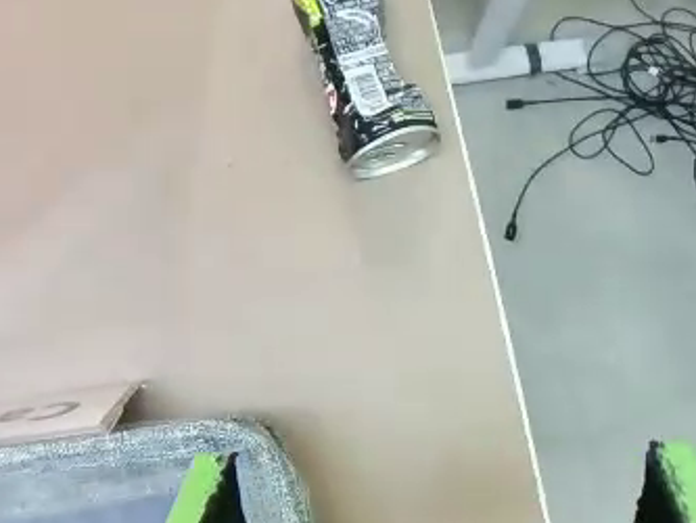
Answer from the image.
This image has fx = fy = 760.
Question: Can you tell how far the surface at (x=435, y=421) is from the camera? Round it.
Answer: 38 centimetres

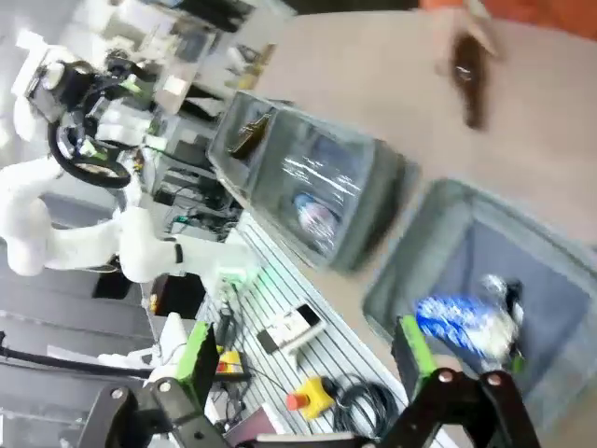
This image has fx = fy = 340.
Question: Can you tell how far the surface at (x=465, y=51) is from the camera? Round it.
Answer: 42 centimetres

